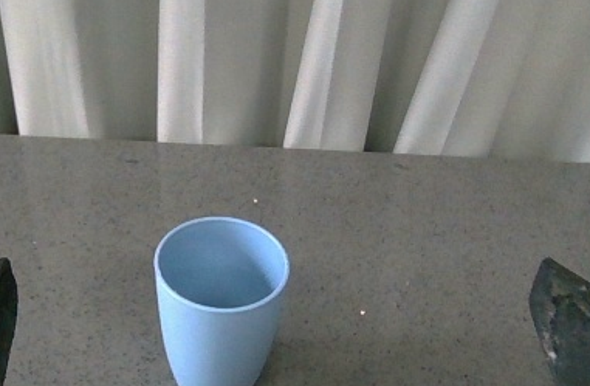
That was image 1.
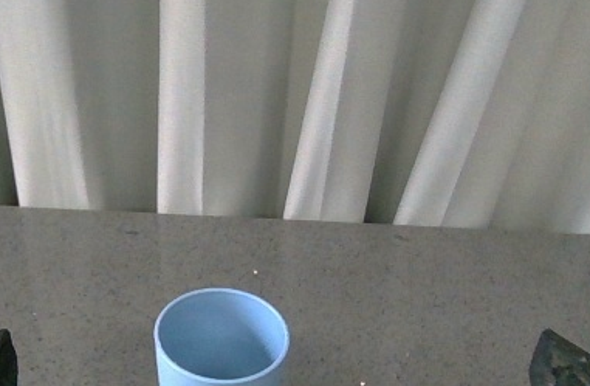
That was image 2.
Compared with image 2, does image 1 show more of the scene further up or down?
down

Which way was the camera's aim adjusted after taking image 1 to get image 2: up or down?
up

